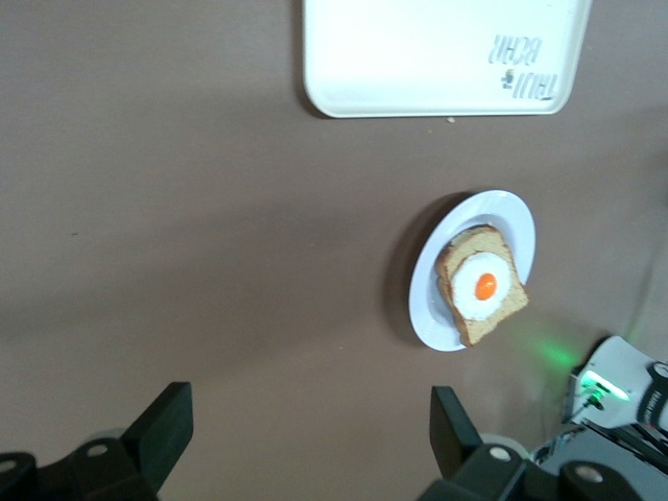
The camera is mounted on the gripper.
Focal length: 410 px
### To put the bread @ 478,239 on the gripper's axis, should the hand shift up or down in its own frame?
Up.

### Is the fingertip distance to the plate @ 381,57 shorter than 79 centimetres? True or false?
True.

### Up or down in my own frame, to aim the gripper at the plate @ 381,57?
Up.

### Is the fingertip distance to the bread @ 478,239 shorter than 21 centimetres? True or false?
False.

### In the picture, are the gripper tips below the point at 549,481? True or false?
False.

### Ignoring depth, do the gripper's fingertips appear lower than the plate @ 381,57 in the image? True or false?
True.

